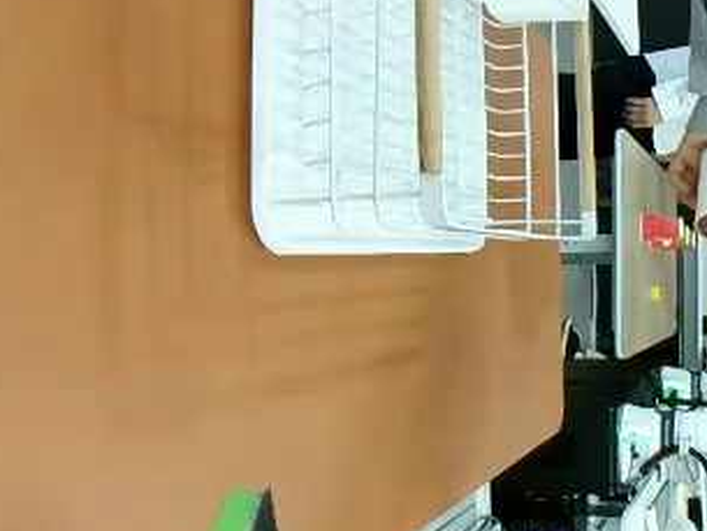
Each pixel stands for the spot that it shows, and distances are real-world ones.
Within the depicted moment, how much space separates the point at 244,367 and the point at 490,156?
0.50 meters

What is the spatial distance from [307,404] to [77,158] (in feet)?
0.86

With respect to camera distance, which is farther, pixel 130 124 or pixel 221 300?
pixel 221 300

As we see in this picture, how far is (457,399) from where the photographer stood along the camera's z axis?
2.809 feet

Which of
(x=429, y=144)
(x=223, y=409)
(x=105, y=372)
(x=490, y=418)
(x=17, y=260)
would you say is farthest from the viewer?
(x=490, y=418)

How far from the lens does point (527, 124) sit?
1036 mm

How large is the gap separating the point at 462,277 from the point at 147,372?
0.48 m

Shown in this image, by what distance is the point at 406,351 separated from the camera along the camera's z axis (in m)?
0.75

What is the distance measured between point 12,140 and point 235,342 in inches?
8.11

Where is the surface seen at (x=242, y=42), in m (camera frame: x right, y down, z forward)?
(-0.075, -0.143, 0.533)

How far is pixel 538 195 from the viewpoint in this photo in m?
1.15

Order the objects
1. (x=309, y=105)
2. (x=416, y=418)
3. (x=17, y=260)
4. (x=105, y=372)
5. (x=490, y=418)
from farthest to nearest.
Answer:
(x=490, y=418)
(x=416, y=418)
(x=309, y=105)
(x=105, y=372)
(x=17, y=260)

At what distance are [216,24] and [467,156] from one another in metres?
0.42

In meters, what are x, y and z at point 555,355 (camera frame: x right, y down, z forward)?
(0.293, 0.133, 1.199)

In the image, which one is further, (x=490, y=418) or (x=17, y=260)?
(x=490, y=418)

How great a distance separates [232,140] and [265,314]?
11.5 centimetres

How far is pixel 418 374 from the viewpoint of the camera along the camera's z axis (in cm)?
77.2

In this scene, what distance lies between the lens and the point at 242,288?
53.3cm

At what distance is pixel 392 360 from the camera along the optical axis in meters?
0.73

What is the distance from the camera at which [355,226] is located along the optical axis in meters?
0.66

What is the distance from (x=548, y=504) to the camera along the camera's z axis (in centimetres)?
201.3

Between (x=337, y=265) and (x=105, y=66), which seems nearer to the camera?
(x=105, y=66)

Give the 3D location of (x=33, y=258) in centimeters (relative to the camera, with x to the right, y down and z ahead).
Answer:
(-15.4, -0.3, 38.4)
